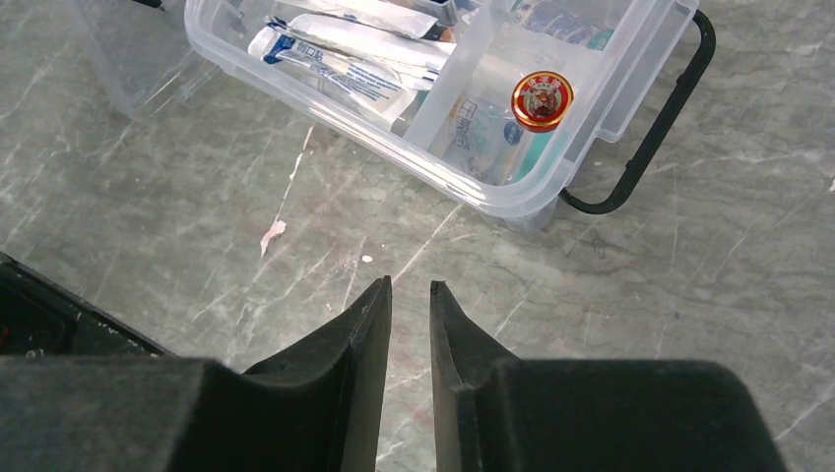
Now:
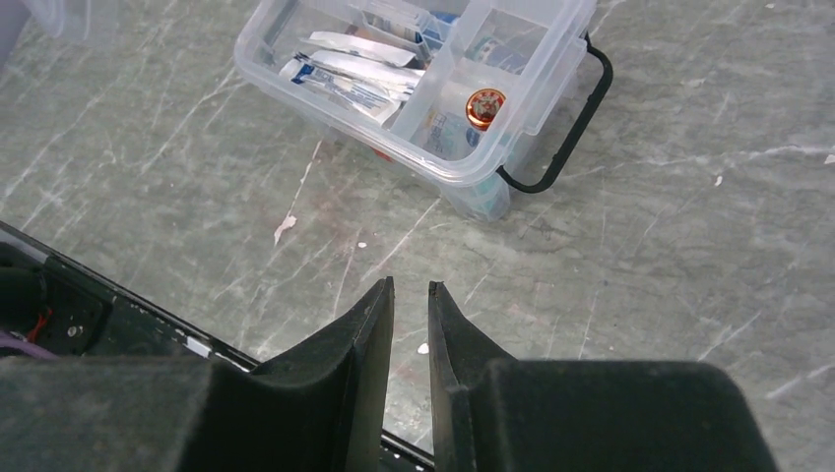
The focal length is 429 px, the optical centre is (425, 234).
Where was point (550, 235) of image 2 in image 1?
[605, 252]
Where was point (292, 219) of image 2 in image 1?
[282, 225]
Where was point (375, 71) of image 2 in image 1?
[381, 45]
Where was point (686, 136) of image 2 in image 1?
[791, 123]
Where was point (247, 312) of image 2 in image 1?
[232, 336]
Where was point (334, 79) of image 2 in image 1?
[323, 56]
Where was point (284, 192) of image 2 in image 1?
[270, 190]
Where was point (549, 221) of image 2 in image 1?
[604, 234]
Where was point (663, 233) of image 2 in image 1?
[754, 253]
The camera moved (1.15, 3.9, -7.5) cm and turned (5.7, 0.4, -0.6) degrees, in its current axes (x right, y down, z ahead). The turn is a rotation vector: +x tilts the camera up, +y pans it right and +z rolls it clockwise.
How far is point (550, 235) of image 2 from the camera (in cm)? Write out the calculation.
In image 1: (605, 252)
Lens distortion: small
Without the rotation = (605, 252) rotated by (-5.7, -0.4, 0.6) degrees = (603, 297)
Disparity in y = 297 − 235 = 62 px
Pixels from centre = 297 − 234 = 63 px
Depth = (focal length × move down − pixels from centre × move ahead) / disparity = (429 × 3.9 − 63 × (-7.5)) / 62 = (1673.1 − (-472.5)) / 62 = 2145.6 / 62 = 34.6 cm
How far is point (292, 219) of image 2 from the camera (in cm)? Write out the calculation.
In image 1: (282, 225)
Lens distortion: small
Without the rotation = (282, 225) rotated by (-5.7, -0.4, 0.6) degrees = (278, 266)
Disparity in y = 266 − 219 = 47 px
Pixels from centre = 266 − 234 = 32 px
Depth = (focal length × move down − pixels from centre × move ahead) / disparity = (429 × 3.9 − 32 × (-7.5)) / 47 = (1673.1 − (-240)) / 47 = 1913.1 / 47 = 40.7 cm
